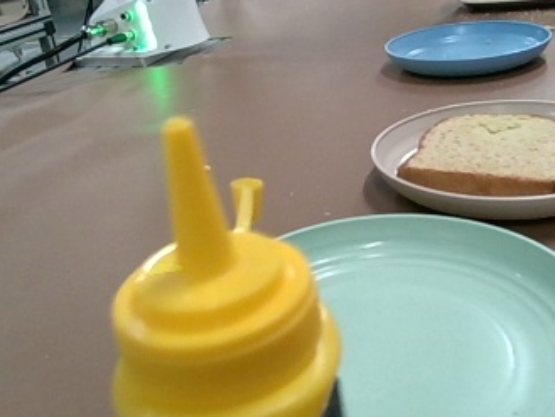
What depth does the camera see pixel (388, 262) at?
38.2cm from the camera.

Which object, the bottle at (225, 375) or pixel (88, 304), has more distance to the camera?
Pixel (88, 304).

What distance separates pixel (420, 390) from the camera?
29.0cm.

